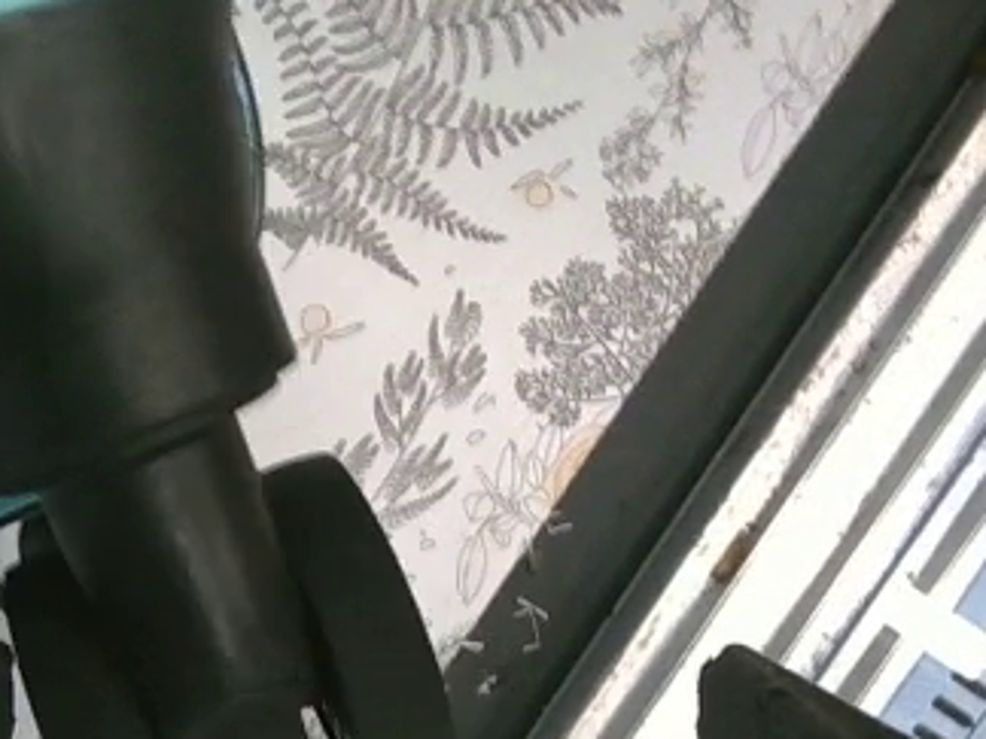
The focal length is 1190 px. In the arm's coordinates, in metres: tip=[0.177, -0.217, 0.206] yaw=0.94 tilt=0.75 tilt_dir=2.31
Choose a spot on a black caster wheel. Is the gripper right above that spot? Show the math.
Black caster wheel: at (388, 713)
Going straight down, the gripper lands at: (348, 663)
Gap right in the picture: about 0.005 m
Gap up in the picture: about -0.007 m
Picture right, in the arm's axes = (cos(yaw), sin(yaw)) = (cos(0.94), sin(0.94)) = (0.590, 0.808)
Picture up, in the arm's axes = (-sin(yaw), cos(yaw)) = (-0.808, 0.590)
Move = gap right * picture right + gap up * picture up = 0.005 * (0.590, 0.808) + (-0.007) * (-0.808, 0.590) = (0.009, 0.000) m
Goal = tip + move = (0.177, -0.217) + (0.009, 0.000) = (0.186, -0.217) m
Distance to move = sqrt(0.009^2 + 0.000^2) = 0.009 m
Lined up (within 0.02 m)? 0.009 < 0.02, so yes
